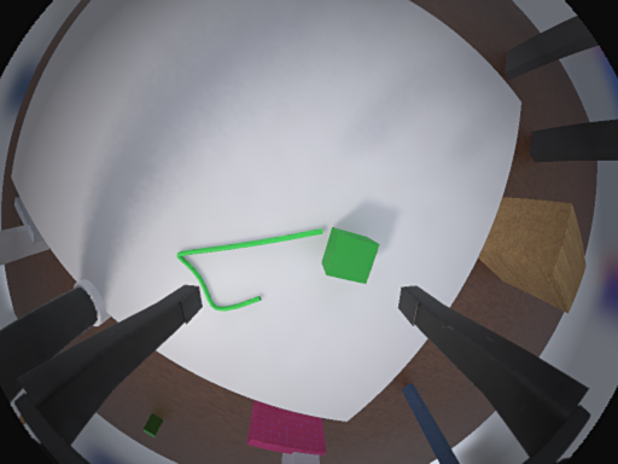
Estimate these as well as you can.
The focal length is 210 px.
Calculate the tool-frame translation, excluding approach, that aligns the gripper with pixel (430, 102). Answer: 0.173 m right, 0.194 m up
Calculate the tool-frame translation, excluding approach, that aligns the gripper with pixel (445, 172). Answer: 0.191 m right, 0.095 m up
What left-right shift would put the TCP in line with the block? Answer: 0.045 m right
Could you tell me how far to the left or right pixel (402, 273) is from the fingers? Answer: 0.129 m right
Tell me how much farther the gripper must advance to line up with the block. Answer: 0.100 m
